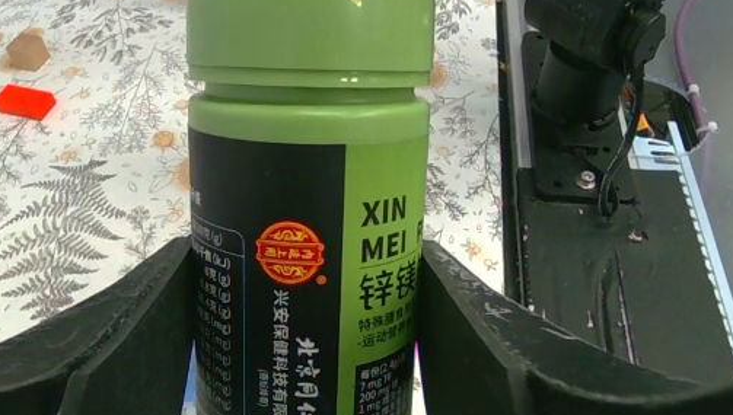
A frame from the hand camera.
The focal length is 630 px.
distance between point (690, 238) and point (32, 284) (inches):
18.3
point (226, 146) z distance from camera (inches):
4.3
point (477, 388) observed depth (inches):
3.7
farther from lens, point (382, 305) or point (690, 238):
point (690, 238)
